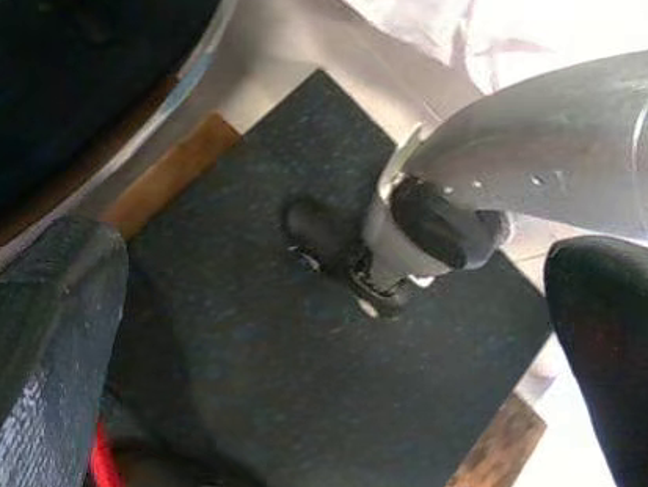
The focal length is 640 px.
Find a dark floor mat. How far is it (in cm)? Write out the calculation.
Location: (289, 450)
Edges: (171, 205), (484, 428)
Size in pixels = √((484 - 171)² + (428 - 205)²) = 384 px
True size ≈ 47.3 cm
Depth = focal length · true size / size in pixels = 640 · 47.3 / 384 = 78.8 cm
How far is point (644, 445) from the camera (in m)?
0.077
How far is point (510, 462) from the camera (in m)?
0.849
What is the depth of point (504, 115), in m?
0.344
